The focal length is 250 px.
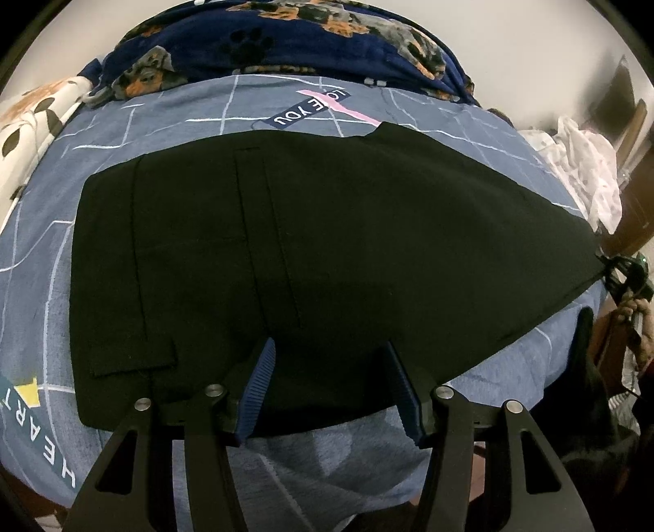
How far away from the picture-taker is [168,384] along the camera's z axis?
88 mm

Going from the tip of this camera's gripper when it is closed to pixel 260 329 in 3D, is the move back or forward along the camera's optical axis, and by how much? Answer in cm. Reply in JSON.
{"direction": "back", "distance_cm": 2.0}

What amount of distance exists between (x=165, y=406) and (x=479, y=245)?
210 millimetres

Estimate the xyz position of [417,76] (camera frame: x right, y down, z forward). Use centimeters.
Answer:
(16.4, -36.3, 32.7)

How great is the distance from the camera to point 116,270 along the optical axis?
9.7 cm

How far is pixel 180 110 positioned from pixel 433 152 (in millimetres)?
278

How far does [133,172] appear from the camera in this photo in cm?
11.2

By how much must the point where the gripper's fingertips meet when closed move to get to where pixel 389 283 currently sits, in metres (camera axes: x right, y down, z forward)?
(0.034, -0.031, 0.002)

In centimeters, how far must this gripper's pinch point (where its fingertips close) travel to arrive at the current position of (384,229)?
7.3

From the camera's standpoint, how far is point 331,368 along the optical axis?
0.364 ft

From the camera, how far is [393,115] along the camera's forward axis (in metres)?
0.278

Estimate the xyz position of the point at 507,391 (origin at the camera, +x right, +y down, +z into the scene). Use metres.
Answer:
(0.124, 0.079, 0.127)

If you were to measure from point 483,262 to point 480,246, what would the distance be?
0.013 meters

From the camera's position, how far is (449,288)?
142mm

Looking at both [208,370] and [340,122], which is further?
[340,122]

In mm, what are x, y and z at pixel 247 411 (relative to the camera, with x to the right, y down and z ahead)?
(-26, 44, 71)

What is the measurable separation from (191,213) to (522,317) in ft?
0.777

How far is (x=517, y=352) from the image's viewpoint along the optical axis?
0.144 meters

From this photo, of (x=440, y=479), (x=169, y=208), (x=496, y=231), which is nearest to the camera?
(x=440, y=479)

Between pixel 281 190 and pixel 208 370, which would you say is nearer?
pixel 208 370

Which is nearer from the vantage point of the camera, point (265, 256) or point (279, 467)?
point (279, 467)

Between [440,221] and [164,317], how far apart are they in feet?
0.585

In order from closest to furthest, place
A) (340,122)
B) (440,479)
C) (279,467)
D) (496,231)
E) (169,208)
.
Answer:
(440,479), (279,467), (169,208), (496,231), (340,122)

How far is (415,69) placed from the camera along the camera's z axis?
0.312 meters

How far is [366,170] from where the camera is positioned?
0.522 feet

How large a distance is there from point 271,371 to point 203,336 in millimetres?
35

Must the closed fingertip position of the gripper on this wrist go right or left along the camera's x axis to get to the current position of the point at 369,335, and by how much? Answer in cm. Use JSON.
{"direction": "right", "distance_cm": 2.1}
